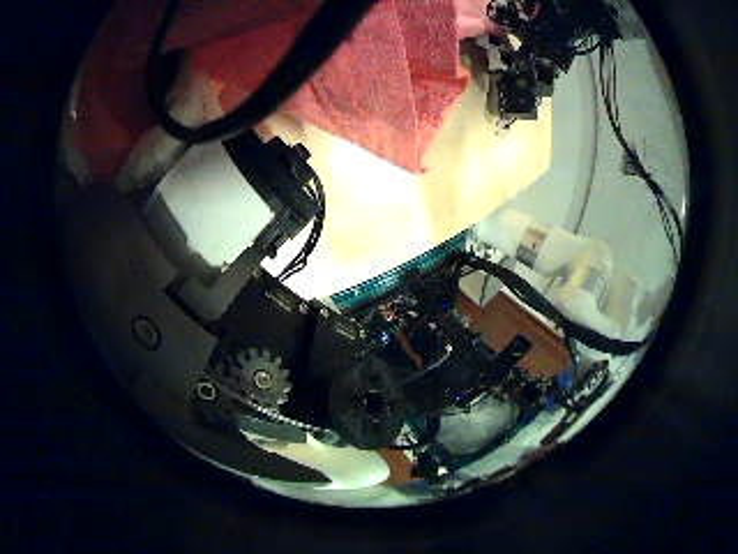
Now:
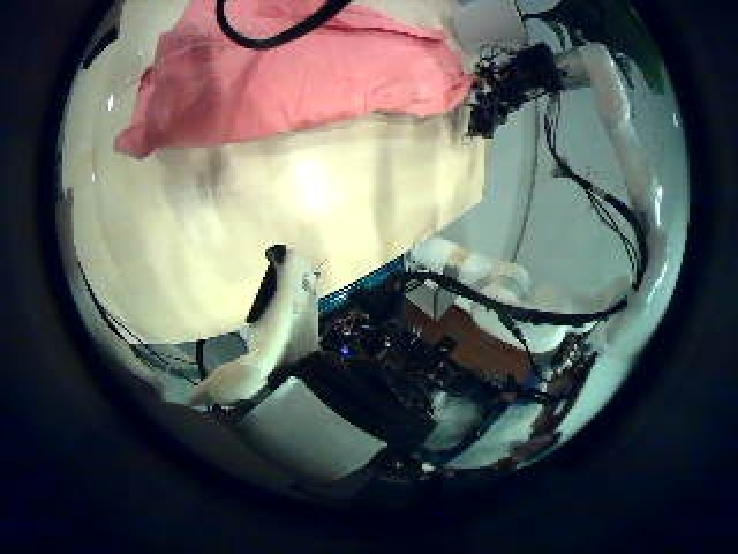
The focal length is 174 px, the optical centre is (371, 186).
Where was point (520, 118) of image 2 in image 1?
[576, 82]
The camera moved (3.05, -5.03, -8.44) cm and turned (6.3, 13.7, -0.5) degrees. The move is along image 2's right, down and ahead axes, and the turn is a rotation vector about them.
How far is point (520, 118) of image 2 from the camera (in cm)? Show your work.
Match in image 1: (576, 82)
Lens distortion: too large to triangulate
Depth ≈ 72.8 cm
